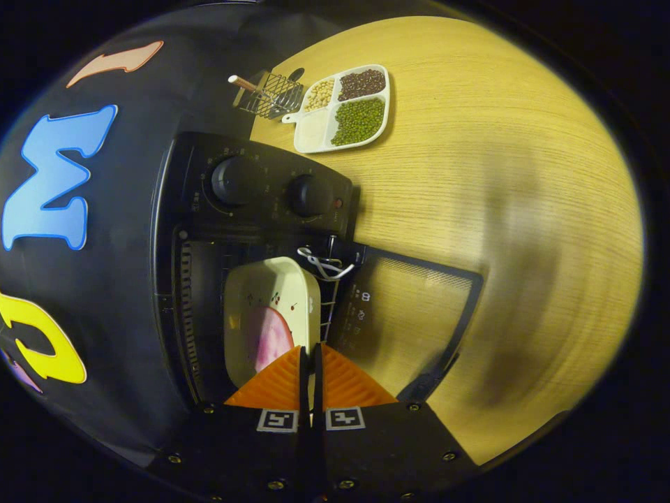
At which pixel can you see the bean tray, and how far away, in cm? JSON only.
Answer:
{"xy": [343, 107], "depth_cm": 22.0}

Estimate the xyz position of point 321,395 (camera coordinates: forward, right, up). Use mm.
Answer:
(81, -4, -74)

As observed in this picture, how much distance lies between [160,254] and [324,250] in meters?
0.14

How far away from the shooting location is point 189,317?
0.13m

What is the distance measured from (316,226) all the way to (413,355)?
16.2 cm

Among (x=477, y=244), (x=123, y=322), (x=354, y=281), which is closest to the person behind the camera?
(x=477, y=244)

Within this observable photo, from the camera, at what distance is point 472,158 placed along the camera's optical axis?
0.494 feet

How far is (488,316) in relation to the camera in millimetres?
147

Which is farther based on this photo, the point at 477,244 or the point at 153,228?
the point at 477,244

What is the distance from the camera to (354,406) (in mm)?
67

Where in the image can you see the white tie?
(322,267)

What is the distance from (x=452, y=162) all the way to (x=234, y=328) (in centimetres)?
25.5

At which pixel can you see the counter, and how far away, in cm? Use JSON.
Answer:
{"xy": [487, 175], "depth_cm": 14.4}

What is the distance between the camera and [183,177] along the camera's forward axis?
0.10m

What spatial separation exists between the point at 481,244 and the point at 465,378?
0.14 m

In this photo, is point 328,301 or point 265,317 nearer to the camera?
point 265,317

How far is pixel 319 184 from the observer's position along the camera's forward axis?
0.17 metres

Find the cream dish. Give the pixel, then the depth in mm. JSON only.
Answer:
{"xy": [269, 307], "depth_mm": 161}

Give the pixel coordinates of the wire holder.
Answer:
(269, 94)

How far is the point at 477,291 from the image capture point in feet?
0.48

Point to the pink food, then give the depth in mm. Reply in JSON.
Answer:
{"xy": [269, 339], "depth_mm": 158}

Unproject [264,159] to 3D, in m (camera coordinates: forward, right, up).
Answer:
(0.142, -0.048, 0.075)

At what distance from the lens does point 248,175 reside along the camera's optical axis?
4.97 inches
